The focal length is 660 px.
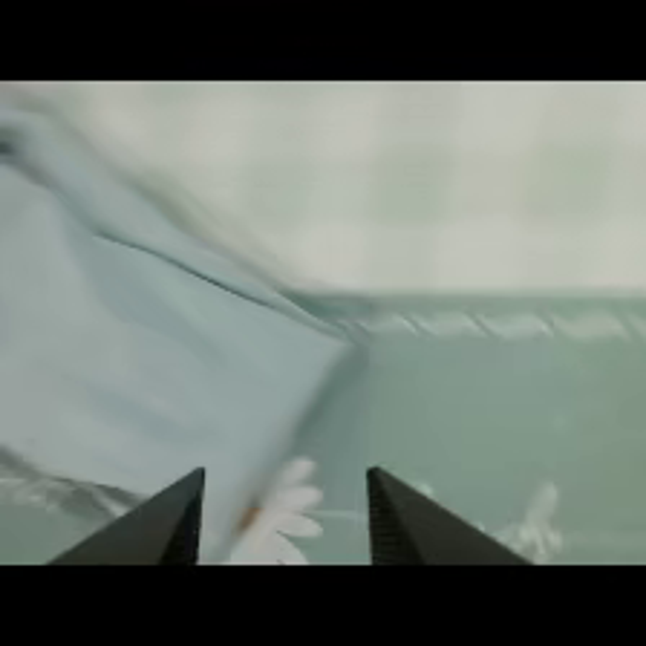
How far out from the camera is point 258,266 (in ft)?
1.373

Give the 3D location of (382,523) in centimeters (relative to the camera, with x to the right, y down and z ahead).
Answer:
(2.7, 4.4, 17.7)

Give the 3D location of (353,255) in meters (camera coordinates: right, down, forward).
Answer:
(0.043, -0.062, 0.394)

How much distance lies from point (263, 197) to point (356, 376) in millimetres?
127

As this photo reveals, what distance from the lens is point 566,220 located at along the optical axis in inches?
13.65

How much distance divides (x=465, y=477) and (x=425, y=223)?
0.478 ft

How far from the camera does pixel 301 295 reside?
0.408m

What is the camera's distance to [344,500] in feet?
1.326

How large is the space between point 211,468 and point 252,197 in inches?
7.02

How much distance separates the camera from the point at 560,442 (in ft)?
1.153

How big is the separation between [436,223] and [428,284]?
0.034 metres

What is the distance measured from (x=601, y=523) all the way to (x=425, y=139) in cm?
22.8

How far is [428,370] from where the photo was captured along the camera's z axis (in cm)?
37.7

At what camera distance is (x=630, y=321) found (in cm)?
33.6

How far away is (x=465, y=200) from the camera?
1.206 feet

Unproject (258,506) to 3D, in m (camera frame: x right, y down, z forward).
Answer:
(-0.015, 0.096, 0.431)

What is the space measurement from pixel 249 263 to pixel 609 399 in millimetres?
221

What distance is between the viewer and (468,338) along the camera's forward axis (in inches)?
14.48
